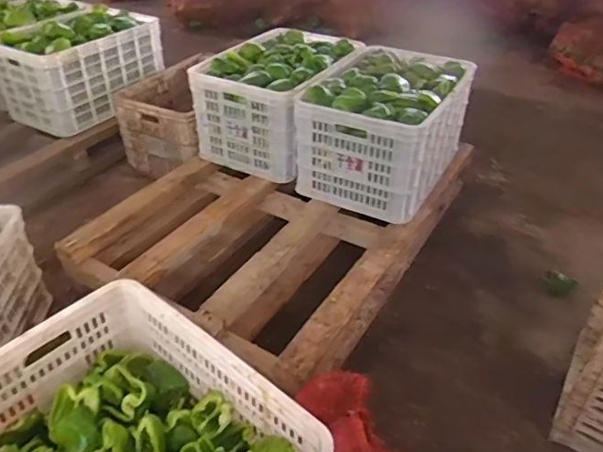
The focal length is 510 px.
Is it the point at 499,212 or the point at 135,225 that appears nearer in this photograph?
the point at 135,225

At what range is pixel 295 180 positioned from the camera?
145.4cm

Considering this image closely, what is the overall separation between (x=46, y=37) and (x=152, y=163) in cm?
51.3

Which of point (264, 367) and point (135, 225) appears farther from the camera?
point (135, 225)

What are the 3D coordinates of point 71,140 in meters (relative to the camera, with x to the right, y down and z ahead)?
(-0.770, -0.286, 1.666)

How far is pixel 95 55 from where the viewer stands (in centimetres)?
161.9

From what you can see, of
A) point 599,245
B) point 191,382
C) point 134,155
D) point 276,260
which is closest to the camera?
point 191,382

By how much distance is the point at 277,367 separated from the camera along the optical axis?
3.185ft

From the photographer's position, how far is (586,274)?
143.9cm

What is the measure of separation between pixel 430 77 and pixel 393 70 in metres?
0.11

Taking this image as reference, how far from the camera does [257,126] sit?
1.40 m

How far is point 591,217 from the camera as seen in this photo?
1699 millimetres

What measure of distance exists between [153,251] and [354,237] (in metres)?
0.55

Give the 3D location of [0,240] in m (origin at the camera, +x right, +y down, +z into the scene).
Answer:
(-0.615, 0.029, 1.023)

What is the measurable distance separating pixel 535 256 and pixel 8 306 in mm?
1356

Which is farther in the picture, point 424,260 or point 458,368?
point 424,260

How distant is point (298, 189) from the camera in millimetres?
1433

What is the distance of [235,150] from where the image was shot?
4.925 feet

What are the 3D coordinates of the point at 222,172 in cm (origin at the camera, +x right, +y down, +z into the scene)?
(-24.6, -16.8, 156.5)

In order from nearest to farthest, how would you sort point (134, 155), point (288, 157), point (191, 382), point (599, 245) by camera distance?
point (191, 382) → point (288, 157) → point (599, 245) → point (134, 155)

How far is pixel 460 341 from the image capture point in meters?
1.21

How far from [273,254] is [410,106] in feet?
1.65

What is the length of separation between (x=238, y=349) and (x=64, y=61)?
1100 millimetres
